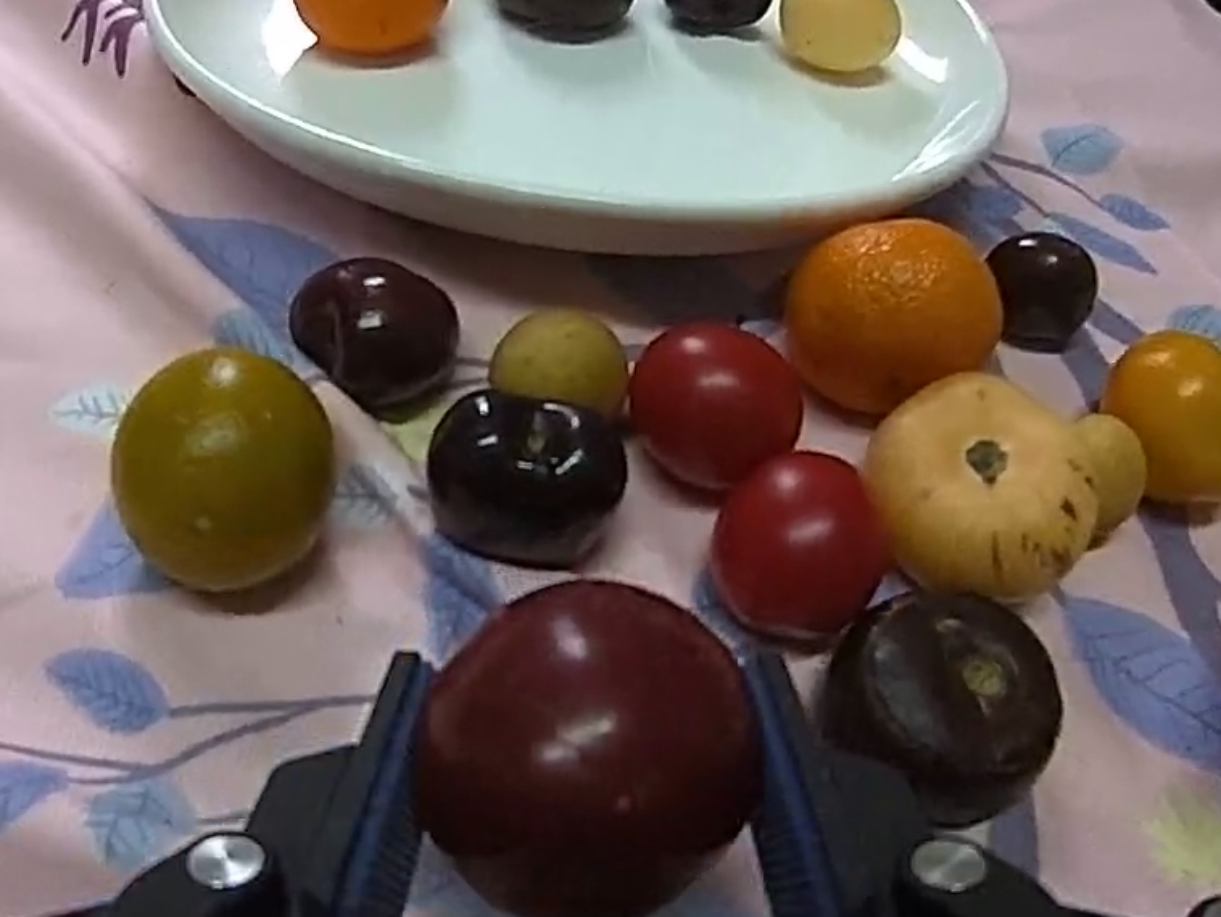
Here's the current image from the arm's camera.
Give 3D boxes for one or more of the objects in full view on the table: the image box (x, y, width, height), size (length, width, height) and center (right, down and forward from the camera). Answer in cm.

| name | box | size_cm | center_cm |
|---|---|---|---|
| green round fruit | [111, 348, 224, 245] | [3.4, 3.1, 3.2] | [-6.2, 0.6, 15.4] |

